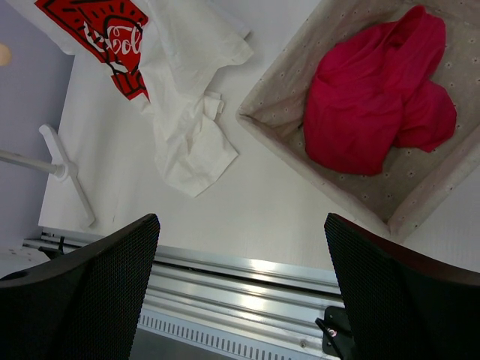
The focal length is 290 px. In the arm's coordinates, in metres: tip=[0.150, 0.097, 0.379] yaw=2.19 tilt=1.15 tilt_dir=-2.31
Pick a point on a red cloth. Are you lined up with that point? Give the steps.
Red cloth: at (373, 100)
Spot straight below the gripper: (337, 241)
Gap right in the picture: about 0.076 m
Gap up in the picture: about 0.194 m
Picture right, in the arm's axes = (cos(yaw), sin(yaw)) = (cos(2.19), sin(2.19)) = (-0.580, 0.814)
Picture up, in the arm's axes = (-sin(yaw), cos(yaw)) = (-0.814, -0.580)
Move = gap right * picture right + gap up * picture up = 0.076 * (-0.580, 0.814) + 0.194 * (-0.814, -0.580) = (-0.202, -0.051) m
New position = tip + move = (0.150, 0.097) + (-0.202, -0.051) = (-0.052, 0.046) m
Length of the move = sqrt((-0.202)^2 + (-0.051)^2) = 0.208 m
Lined up (within 0.02 m)? 0.208 >= 0.02, so no
